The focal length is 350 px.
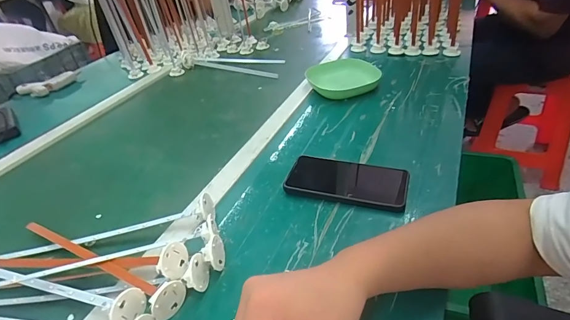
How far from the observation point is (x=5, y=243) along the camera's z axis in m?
0.50

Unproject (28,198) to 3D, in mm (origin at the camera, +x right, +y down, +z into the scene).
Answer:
(-404, 61, 576)

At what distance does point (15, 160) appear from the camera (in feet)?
2.24

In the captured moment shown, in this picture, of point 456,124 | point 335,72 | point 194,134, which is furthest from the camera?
point 335,72

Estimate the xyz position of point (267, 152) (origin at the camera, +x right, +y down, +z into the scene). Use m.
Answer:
(-0.027, -0.012, 0.571)

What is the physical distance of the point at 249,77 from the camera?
2.858 feet

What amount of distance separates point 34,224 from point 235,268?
1.028 feet

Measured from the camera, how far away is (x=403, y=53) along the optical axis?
852mm

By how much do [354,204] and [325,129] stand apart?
192 millimetres

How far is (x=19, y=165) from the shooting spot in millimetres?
678

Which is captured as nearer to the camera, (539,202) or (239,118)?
(539,202)

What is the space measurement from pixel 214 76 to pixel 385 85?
443 mm

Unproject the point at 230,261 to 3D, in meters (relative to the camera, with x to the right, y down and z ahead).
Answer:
(-0.062, 0.117, 0.402)

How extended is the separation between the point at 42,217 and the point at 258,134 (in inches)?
13.59

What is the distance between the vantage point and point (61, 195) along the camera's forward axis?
0.57 metres

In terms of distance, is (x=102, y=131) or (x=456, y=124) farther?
(x=102, y=131)

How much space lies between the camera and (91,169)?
0.62 m

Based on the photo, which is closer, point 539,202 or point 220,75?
point 539,202

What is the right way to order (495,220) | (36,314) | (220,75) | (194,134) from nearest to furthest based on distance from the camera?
(495,220) → (36,314) → (194,134) → (220,75)

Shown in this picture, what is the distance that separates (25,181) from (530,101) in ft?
7.47

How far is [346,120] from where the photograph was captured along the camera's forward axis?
621mm

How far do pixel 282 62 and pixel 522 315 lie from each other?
751 millimetres

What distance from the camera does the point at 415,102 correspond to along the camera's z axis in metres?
0.65
